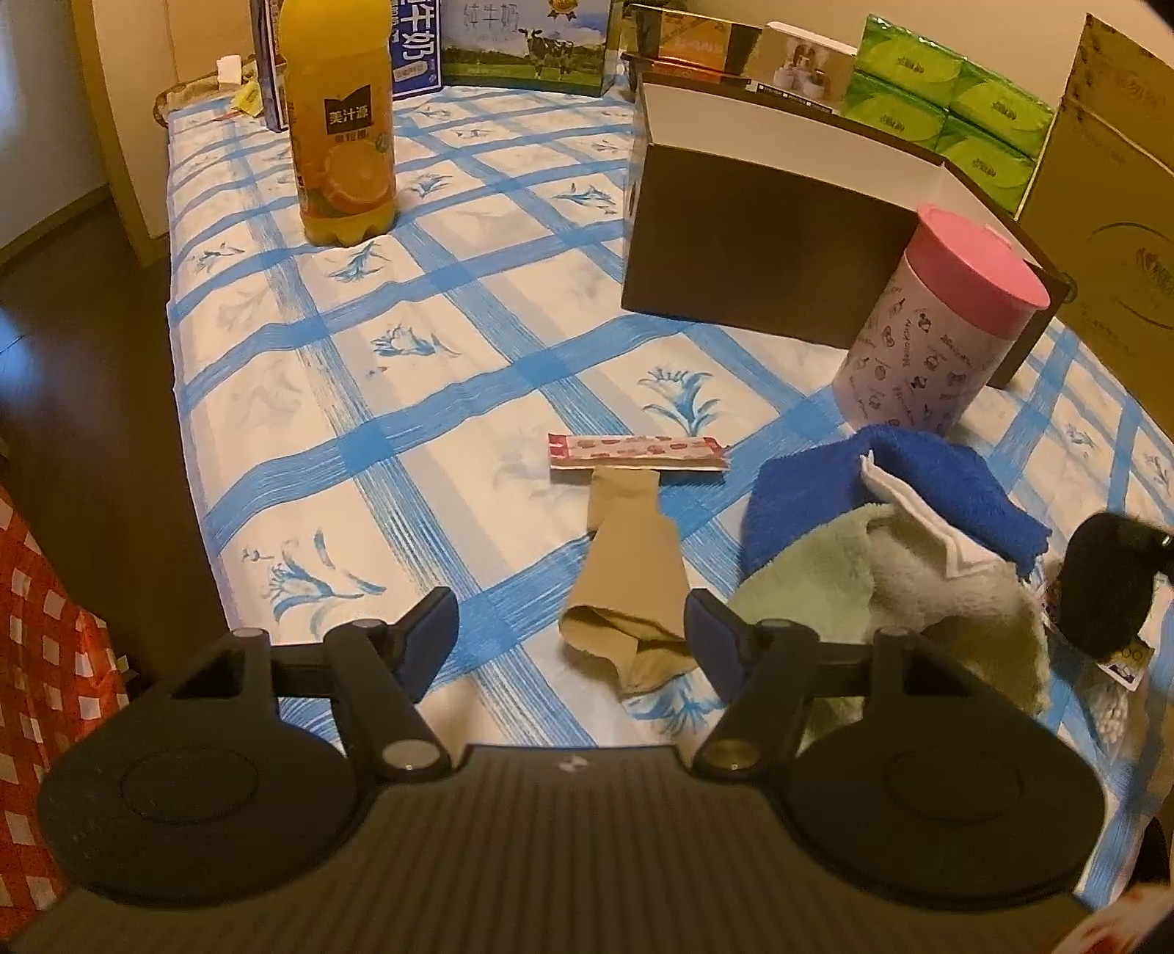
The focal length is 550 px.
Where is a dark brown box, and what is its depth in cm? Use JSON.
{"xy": [768, 213], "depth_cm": 28.1}
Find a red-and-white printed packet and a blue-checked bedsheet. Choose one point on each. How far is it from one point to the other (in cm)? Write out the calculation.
Red-and-white printed packet: pixel (572, 452), depth ≈ 26.1 cm
Blue-checked bedsheet: pixel (368, 402), depth ≈ 28.5 cm
Offset across the image ≈ 11.5 cm
Depth offset = 28.5 − 26.1 = 2.4 cm
Total distance = √(offset across the image² + depth offset²) = √(11.5² + 2.4²) = 11.7 cm
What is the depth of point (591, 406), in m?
0.296
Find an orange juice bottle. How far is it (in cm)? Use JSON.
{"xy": [332, 44], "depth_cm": 27.1}
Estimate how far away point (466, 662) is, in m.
0.205
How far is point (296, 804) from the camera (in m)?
0.046
